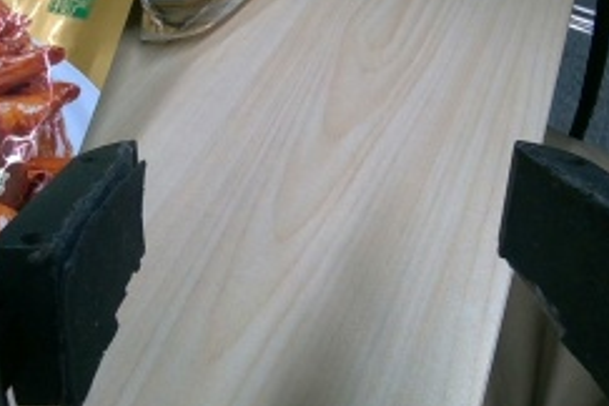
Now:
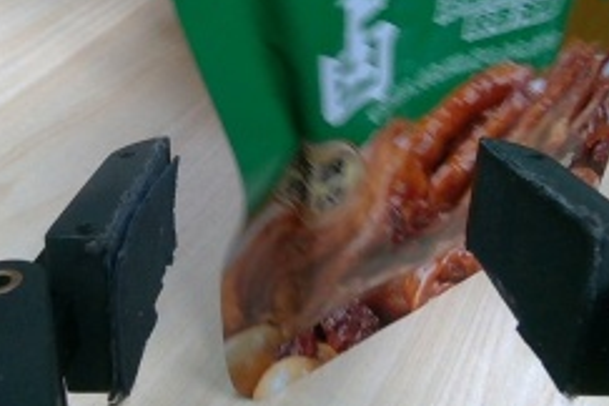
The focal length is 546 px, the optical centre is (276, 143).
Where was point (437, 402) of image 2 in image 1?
[232, 197]
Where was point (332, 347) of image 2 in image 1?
hidden
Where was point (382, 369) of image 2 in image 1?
[175, 177]
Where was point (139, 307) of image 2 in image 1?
on the gripper
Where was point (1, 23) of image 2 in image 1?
out of view
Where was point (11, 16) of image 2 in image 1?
out of view
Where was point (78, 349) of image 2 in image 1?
on the gripper
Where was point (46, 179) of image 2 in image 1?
out of view
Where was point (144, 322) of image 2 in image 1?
on the gripper
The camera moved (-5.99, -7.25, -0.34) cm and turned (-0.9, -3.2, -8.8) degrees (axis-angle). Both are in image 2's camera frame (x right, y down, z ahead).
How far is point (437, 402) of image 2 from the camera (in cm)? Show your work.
In image 1: (232, 197)
Lens distortion: small
Corrected for the turn = (232, 197) rotated by (0.9, 3.2, 8.8) degrees = (255, 183)
Parallax in y = 183 - 402 = -219 px
Pixels from centre = 183 - 143 = 40 px
Depth = (focal length * move down - pixels from centre * move ahead) / parallax = (546 * (-7.25) - 40 * (-0.34)) / (-219) = (-3958.5 - (-13.6)) / (-219) = -3944.9 / (-219) = 18.0 cm
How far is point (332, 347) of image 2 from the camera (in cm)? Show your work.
In image 1: hidden, so can't triangulate
Depth by eye: about 17.8 cm
